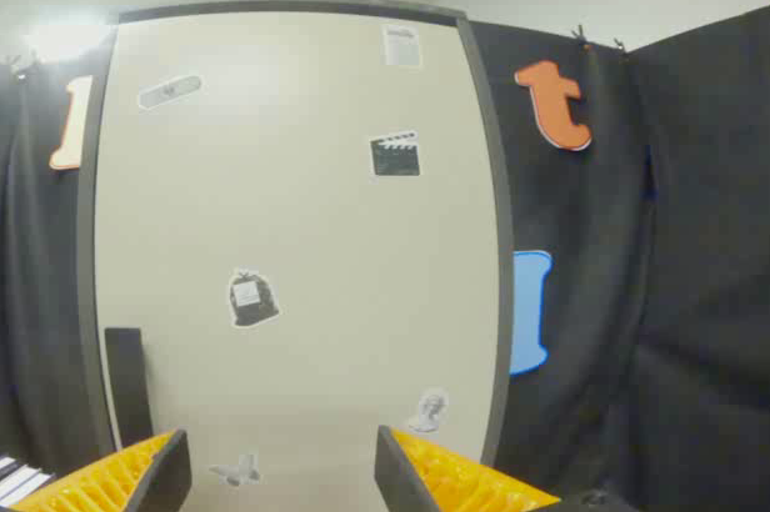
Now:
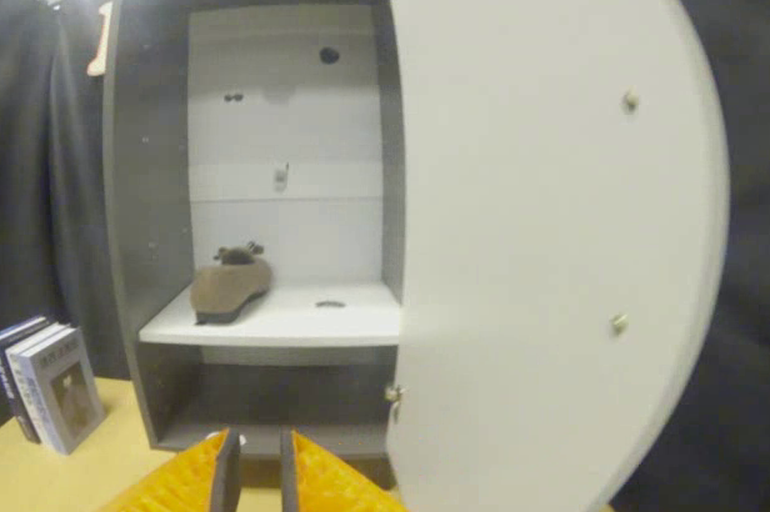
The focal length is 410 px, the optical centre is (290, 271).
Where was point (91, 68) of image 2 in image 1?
[55, 159]
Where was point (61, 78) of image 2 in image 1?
[17, 162]
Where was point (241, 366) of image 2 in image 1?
hidden
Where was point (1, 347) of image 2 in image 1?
out of view
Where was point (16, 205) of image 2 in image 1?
out of view
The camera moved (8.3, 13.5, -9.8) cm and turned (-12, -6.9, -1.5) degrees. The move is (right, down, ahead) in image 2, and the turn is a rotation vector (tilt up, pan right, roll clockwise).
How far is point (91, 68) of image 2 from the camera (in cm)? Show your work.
In image 1: (55, 159)
Lens distortion: too large to triangulate
Depth by eye ~ 93.3 cm
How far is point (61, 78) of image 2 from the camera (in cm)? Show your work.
In image 1: (17, 162)
Lens distortion: too large to triangulate
Depth by eye ~ 93.3 cm
